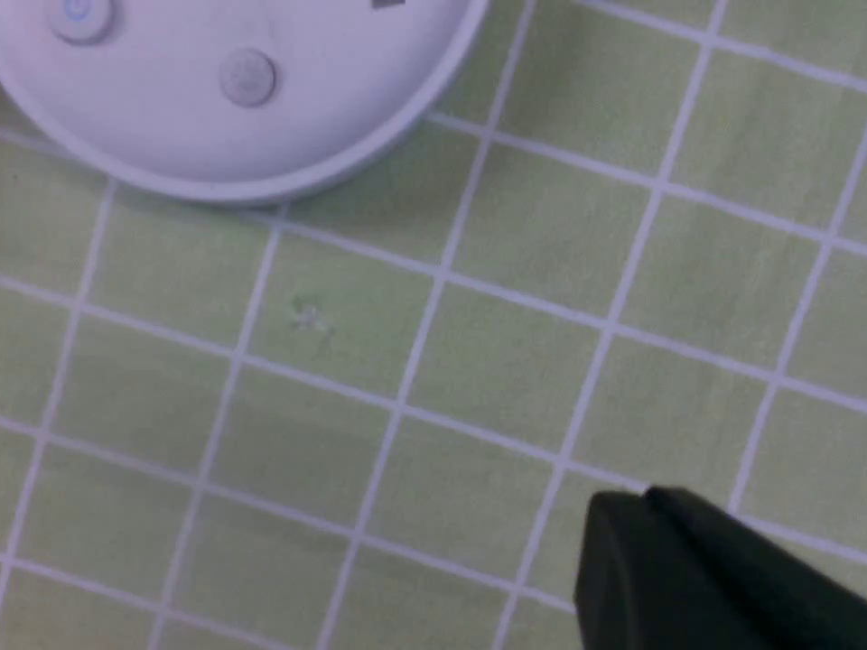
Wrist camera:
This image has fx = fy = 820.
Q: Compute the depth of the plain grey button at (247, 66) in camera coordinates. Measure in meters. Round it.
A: The plain grey button at (247, 66) sits about 0.19 meters away.
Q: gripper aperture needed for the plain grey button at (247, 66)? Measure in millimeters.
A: 13 millimeters wide.
